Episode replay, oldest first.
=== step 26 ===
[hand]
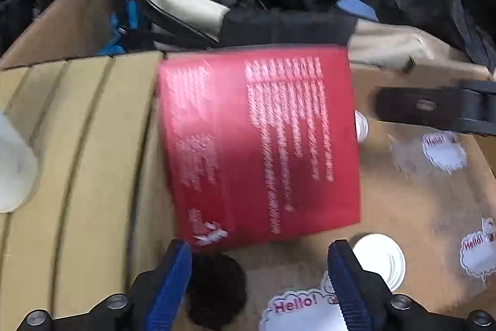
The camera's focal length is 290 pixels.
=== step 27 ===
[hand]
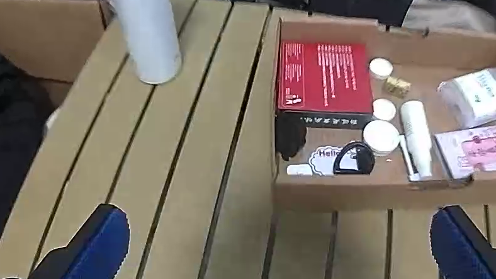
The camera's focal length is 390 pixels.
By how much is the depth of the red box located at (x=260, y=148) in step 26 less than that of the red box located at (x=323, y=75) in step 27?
28.7cm

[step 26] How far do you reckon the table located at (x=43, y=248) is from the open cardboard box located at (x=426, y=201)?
About 30.3cm

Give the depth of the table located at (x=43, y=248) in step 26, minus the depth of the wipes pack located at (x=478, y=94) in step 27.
-25.7cm

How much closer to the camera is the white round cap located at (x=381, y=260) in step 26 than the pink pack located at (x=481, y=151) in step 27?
23.2cm

